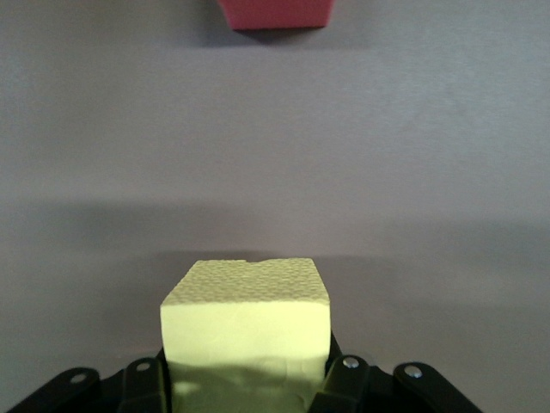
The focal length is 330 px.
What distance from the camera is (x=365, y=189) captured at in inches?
8.63

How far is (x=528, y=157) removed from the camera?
8.32 inches

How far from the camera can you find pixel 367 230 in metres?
0.223

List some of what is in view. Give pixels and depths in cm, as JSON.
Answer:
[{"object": "red block", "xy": [275, 13], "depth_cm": 18.2}, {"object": "yellow block", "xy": [247, 332], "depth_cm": 11.2}]

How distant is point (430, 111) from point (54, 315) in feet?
0.986

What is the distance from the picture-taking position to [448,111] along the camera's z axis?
0.209 metres

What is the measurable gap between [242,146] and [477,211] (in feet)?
0.527

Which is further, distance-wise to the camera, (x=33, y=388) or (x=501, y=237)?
(x=33, y=388)

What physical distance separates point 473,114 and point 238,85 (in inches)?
5.92

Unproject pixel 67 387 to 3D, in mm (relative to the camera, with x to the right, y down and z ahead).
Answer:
(-63, 54, 100)

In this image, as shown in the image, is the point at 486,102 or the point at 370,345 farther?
the point at 370,345

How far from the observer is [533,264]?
0.222m

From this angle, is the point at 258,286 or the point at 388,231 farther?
the point at 388,231

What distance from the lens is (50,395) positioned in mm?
96

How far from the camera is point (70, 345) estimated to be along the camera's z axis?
0.249 metres

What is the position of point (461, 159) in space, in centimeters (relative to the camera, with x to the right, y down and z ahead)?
(11.9, -3.1, 21.4)

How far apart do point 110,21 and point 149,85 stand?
0.046m

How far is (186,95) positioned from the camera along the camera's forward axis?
21.5cm
